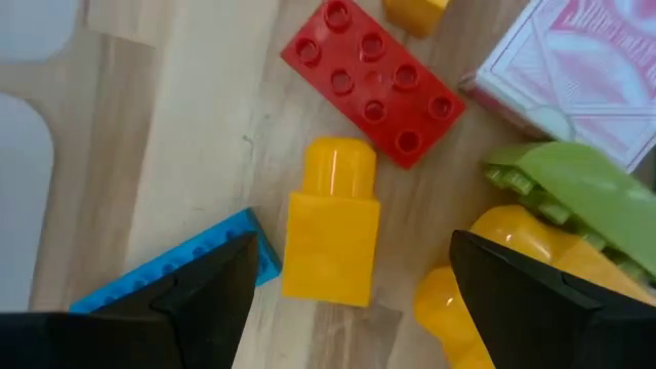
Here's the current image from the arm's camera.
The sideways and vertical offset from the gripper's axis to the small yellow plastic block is 9 millimeters to the left and 4 millimeters up.
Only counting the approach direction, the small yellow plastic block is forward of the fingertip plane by 6 millimeters.
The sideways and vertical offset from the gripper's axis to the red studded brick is 6 millimeters to the right and 51 millimeters up.
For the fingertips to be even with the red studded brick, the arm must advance 28 millimeters.
